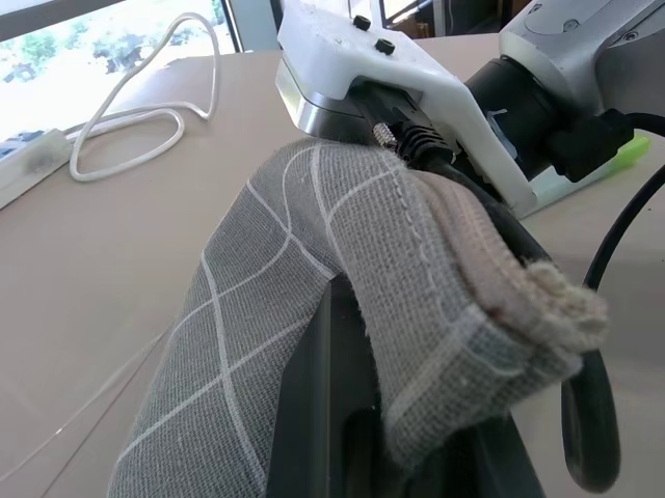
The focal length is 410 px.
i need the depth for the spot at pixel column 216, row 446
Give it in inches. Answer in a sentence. The spot at pixel column 216, row 446 has a depth from the camera of 3.3 in.
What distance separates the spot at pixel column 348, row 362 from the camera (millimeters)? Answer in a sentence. Measured from the camera, the spot at pixel column 348, row 362 is 63 mm away.
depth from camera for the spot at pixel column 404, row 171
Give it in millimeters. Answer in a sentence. Looking through the camera, the spot at pixel column 404, row 171 is about 73 mm away.
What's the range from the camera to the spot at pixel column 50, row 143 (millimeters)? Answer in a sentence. The estimated depth of the spot at pixel column 50, row 143 from the camera is 412 mm.
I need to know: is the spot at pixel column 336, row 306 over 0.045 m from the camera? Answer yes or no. Yes.
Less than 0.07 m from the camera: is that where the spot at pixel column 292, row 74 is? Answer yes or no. No.
